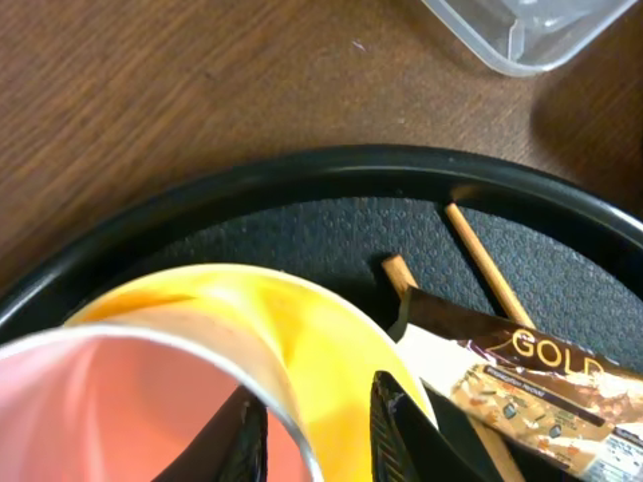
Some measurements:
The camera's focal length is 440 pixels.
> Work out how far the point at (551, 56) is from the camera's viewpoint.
16.1 centimetres
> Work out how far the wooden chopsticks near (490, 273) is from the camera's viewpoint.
16.4 centimetres
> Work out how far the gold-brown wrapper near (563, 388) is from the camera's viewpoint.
13.5 centimetres
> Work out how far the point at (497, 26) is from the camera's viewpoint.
15.9 centimetres
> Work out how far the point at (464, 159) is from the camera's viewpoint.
14.7 centimetres
